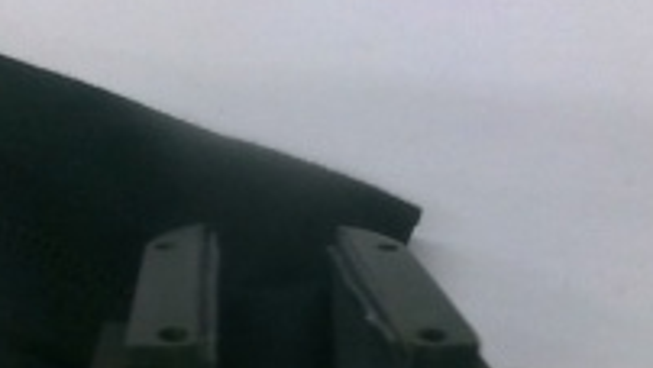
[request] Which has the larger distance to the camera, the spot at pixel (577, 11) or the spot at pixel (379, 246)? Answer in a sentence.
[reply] The spot at pixel (577, 11) is further away.
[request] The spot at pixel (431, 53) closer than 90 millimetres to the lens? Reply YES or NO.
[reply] NO
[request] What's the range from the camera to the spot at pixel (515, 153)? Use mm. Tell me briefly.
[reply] Somewhere near 148 millimetres.
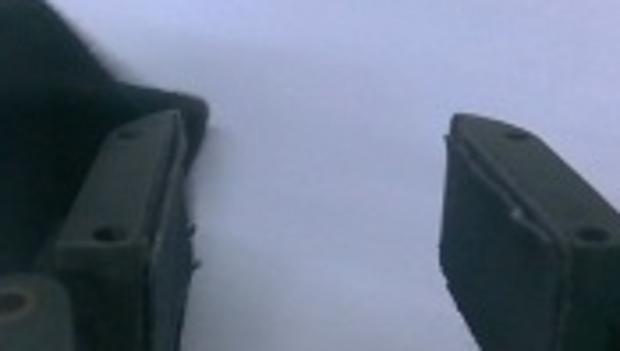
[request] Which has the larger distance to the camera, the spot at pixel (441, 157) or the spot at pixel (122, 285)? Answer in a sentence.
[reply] The spot at pixel (441, 157) is further away.
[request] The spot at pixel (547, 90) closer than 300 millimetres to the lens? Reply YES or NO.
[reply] YES
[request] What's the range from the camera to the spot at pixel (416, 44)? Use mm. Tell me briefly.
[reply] Somewhere near 177 millimetres.
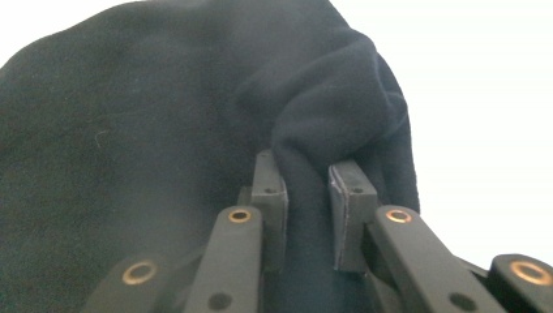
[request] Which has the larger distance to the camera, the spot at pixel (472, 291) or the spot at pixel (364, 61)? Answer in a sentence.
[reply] The spot at pixel (364, 61) is further away.
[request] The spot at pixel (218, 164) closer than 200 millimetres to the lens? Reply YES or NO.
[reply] YES
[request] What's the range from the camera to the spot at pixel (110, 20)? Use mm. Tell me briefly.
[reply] Somewhere near 139 millimetres.
